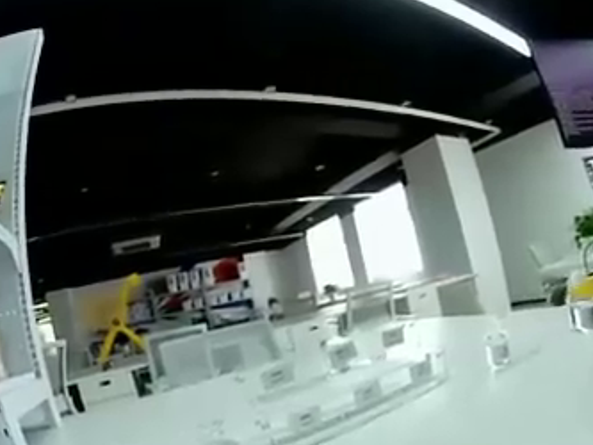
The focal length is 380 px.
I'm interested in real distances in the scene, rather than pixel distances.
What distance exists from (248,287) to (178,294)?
1.128 metres

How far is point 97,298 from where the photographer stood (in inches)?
218.29

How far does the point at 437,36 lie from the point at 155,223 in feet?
15.162

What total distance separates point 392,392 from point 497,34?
2.942 metres

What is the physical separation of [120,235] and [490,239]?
5.427m

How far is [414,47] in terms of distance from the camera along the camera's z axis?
3155 mm

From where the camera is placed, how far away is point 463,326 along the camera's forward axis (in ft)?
3.360

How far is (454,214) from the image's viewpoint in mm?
4483

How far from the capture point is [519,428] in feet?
1.045

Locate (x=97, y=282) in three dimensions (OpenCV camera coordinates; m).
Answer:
(-3.363, 0.849, 5.622)

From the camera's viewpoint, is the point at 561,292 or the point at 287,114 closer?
the point at 561,292

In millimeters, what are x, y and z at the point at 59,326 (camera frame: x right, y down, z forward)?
(-3951, 1480, 5124)

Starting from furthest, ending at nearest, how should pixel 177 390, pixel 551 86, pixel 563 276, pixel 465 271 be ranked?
1. pixel 465 271
2. pixel 563 276
3. pixel 177 390
4. pixel 551 86

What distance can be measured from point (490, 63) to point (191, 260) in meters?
5.019

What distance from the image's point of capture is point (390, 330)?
0.629 m

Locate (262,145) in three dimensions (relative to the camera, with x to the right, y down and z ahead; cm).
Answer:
(-40.9, -90.9, 436.5)

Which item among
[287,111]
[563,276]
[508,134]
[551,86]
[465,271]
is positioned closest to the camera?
[551,86]

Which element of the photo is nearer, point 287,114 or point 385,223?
point 287,114

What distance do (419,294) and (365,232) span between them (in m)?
2.495

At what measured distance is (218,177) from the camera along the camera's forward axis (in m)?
4.848

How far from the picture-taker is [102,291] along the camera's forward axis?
18.409ft

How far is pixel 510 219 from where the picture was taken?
4.990m

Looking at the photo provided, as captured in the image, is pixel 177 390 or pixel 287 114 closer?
pixel 177 390
